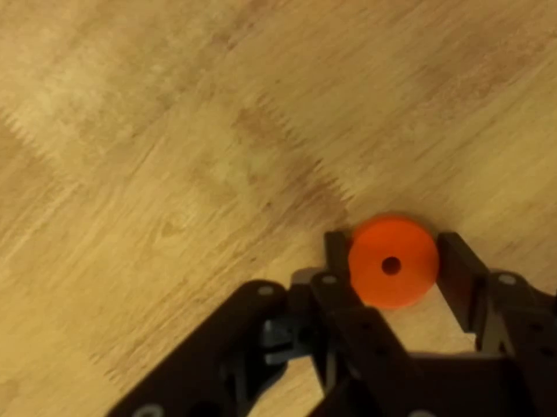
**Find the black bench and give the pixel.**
There isn't a black bench in this view.

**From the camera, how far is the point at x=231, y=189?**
Approx. 6.8 inches.

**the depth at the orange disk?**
Approx. 6.4 inches.

